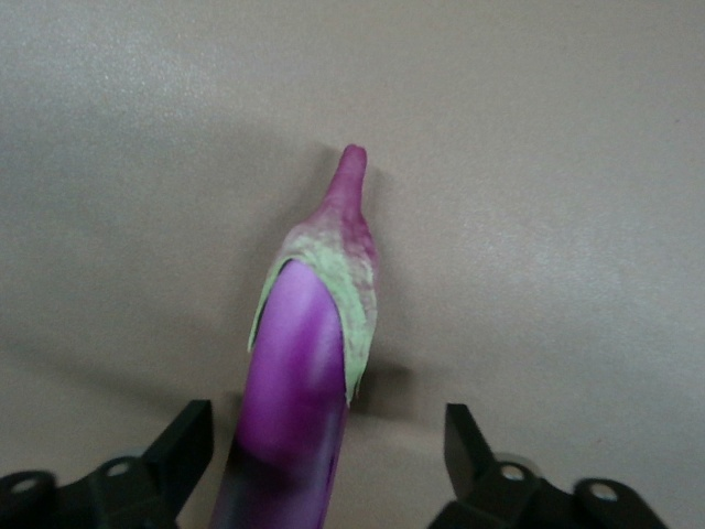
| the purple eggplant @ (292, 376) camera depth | 4.7 in |
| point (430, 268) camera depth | 5.9 in |
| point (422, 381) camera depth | 6.1 in |
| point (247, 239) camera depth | 5.9 in |
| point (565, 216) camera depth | 6.0 in |
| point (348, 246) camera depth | 4.6 in |
